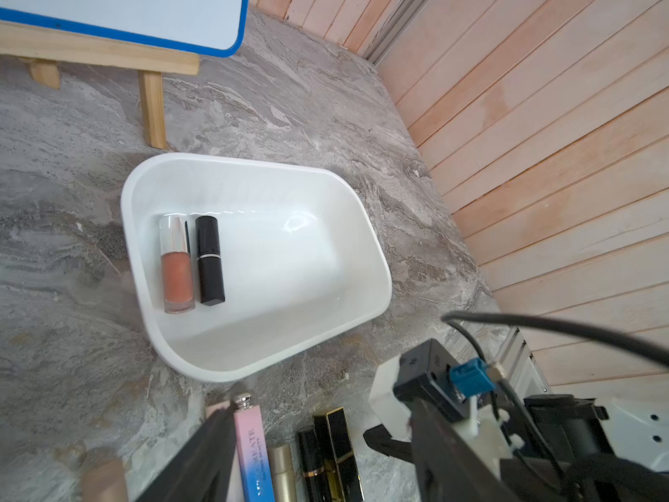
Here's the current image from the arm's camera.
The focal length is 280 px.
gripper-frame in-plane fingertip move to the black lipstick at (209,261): Left 9.7 centimeters and down 2.3 centimeters.
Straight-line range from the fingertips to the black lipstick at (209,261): 18.0 centimeters.
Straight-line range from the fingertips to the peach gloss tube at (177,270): 17.7 centimeters.
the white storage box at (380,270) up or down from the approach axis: Down.
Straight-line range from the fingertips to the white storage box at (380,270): 23.2 centimeters.
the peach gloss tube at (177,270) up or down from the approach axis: Down.
